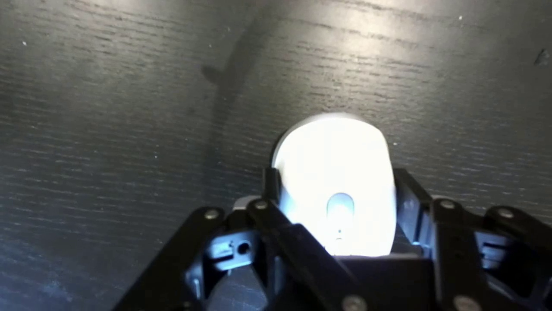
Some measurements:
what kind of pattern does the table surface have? it has a dark wood grain pattern with fine streaks running across it.
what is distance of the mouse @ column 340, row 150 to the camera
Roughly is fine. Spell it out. Fifteen centimetres
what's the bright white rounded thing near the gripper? it looks like a white computer mouse.
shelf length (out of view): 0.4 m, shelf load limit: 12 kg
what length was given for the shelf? 0.4 m
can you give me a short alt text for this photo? a black robot gripper reaching around a white rounded object on a dark wooden table.
